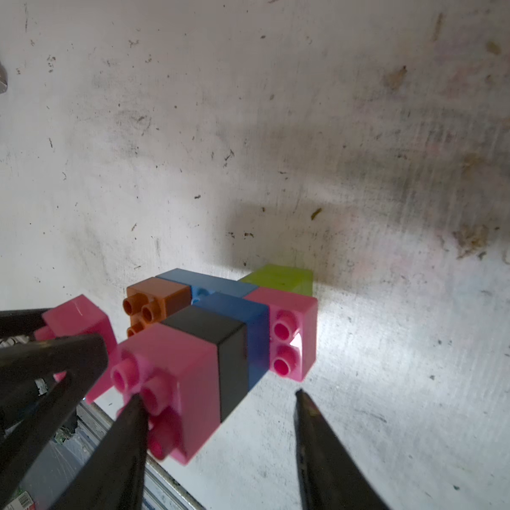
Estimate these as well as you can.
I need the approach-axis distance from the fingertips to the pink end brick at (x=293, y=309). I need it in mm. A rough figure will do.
45 millimeters
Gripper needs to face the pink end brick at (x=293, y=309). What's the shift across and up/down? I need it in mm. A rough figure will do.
right by 32 millimeters / up by 5 millimeters
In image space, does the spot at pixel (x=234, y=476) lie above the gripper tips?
no
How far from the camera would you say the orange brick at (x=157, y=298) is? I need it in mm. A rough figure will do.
154 millimeters
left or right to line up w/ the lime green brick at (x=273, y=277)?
right
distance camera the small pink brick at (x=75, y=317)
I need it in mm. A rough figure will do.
138 millimeters
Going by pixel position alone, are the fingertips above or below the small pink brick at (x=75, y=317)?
below
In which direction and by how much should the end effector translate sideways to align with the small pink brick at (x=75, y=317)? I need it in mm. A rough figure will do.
left by 72 millimeters
